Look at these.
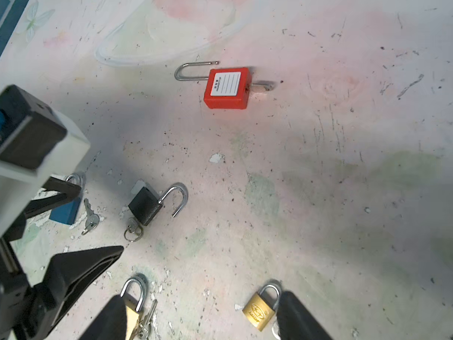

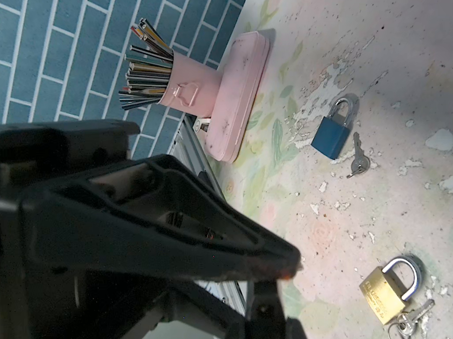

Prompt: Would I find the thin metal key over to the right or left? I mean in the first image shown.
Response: left

